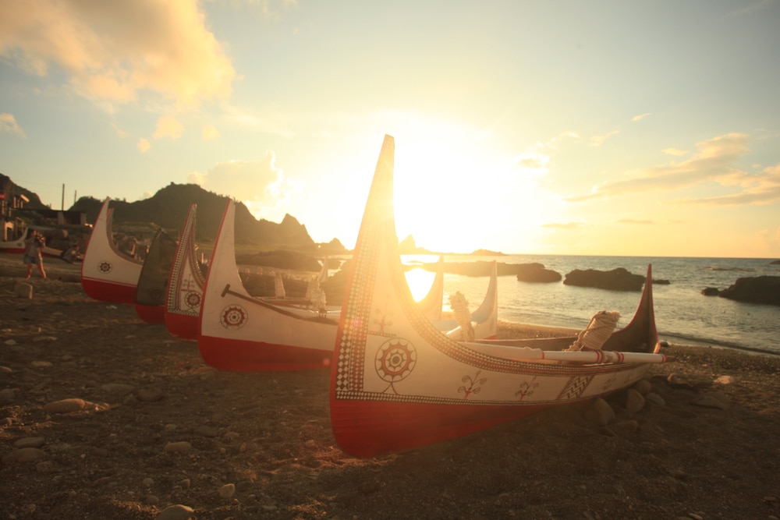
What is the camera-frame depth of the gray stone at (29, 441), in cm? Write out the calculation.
Edges: (14, 442), (45, 441)
Physical size parallel to the image plane ≈ 33.5 cm
Size in pixels = √((45 − 14)² + (442 − 441)²) = 31 px
Focal length ≈ 390 px
Distance = focal length × physical size ÷ size in pixels = 390 × 33.5 ÷ 31 = 421.5 cm
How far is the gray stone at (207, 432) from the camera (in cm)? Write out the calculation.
Edges: (194, 428), (218, 434)
Physical size parallel to the image plane ≈ 32.5 cm
Size in pixels = √((218 − 194)² + (434 − 428)²) = 25 px
Distance = focal length × physical size ÷ size in pixels = 390 × 32.5 ÷ 25 = 507.0 cm
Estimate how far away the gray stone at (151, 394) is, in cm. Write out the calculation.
Edges: (136, 396), (163, 394)
Physical size parallel to the image plane ≈ 41.3 cm
Size in pixels = √((163 − 136)² + (396 − 394)²) = 27 px
Distance = focal length × physical size ÷ size in pixels = 390 × 41.3 ÷ 27 = 596.6 cm
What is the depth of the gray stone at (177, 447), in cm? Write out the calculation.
Edges: (164, 448), (191, 446)
Physical size parallel to the image plane ≈ 31.7 cm
Size in pixels = √((191 − 164)² + (448 − 446)²) = 27 px
Distance = focal length × physical size ÷ size in pixels = 390 × 31.7 ÷ 27 = 457.9 cm
